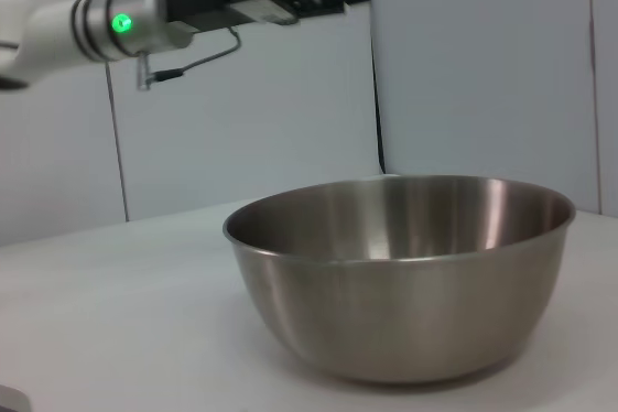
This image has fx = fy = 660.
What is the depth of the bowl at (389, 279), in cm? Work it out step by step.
True size ≈ 17.9 cm
Edge pixels: (245, 279), (555, 279)
Size in the image = 555 - 245 = 310 px
Distance = focal length * true size / size in the image = 660 * 17.9 / 310 = 38.1 cm
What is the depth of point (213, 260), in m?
0.685
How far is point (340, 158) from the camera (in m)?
1.033
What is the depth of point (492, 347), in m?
0.373
